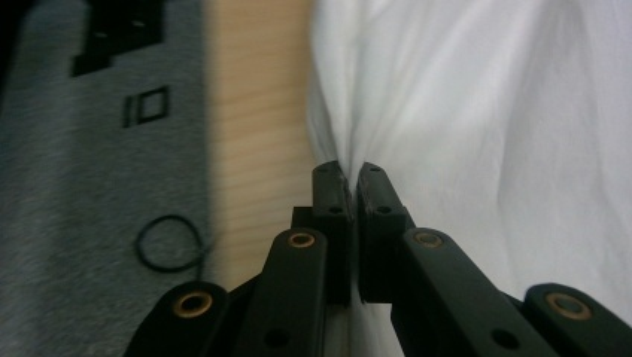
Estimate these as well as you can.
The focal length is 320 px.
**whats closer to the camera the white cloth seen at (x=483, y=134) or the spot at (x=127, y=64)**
the white cloth seen at (x=483, y=134)

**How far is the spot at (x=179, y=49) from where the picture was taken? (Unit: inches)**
around 43.1 in

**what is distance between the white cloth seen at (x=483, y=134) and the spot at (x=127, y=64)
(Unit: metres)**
around 1.266 m

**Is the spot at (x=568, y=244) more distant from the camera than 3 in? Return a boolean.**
true

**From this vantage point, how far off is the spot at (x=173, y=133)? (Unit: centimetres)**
around 95.1 cm

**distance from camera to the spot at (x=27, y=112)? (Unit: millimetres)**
around 1093 mm

